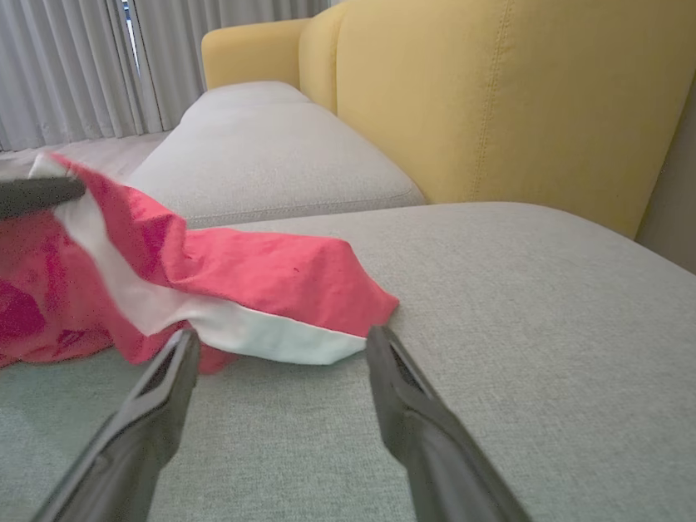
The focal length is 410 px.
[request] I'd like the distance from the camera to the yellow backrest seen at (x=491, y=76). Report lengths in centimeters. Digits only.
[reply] 59.8
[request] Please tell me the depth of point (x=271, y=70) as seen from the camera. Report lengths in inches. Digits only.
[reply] 103.8
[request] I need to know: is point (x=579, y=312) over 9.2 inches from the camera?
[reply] Yes.
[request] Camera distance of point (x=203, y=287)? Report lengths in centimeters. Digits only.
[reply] 20.9
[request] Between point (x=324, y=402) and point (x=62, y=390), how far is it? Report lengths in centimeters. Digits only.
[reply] 15.6
